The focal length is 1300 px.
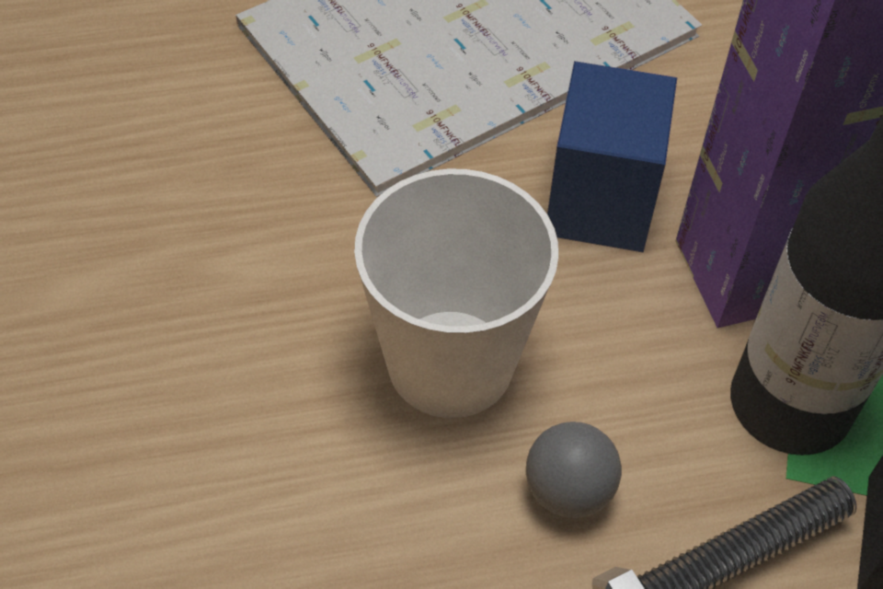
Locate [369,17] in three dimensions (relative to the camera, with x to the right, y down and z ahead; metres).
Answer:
(-0.042, -0.162, 0.758)

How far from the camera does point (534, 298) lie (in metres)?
0.54

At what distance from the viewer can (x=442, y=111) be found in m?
0.72

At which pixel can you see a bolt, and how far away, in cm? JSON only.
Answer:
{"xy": [744, 542], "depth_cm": 56.0}

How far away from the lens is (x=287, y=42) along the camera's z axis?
0.74 m

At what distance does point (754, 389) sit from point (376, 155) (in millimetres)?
238

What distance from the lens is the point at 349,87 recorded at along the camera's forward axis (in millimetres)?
726

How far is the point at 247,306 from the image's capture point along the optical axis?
653 mm

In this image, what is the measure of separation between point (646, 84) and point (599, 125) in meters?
0.04

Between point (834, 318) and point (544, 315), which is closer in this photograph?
point (834, 318)

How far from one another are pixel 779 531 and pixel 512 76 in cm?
30.3

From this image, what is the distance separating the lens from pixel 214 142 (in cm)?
71.4

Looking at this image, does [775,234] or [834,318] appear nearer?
[834,318]

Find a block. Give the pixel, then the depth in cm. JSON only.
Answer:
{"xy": [611, 155], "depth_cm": 62.1}

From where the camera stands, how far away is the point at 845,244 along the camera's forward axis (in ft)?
1.62

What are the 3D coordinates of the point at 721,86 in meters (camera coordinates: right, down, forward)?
(0.126, -0.094, 0.582)

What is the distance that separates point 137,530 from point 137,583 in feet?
0.08

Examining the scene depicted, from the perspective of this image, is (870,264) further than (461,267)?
No

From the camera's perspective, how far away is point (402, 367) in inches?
23.06
